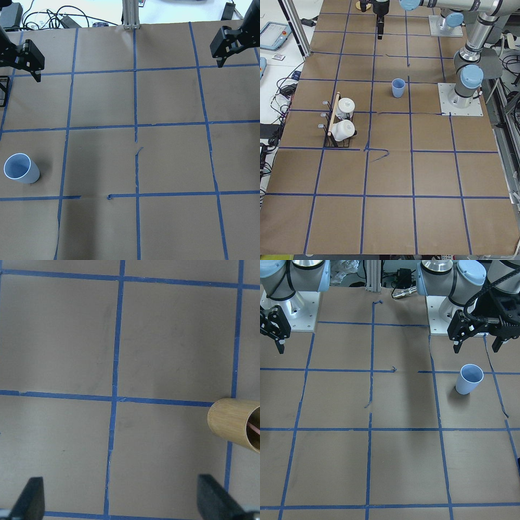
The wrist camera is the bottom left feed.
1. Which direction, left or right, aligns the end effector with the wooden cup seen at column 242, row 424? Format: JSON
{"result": "right"}
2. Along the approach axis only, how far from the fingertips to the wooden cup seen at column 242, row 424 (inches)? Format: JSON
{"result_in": 8.7}
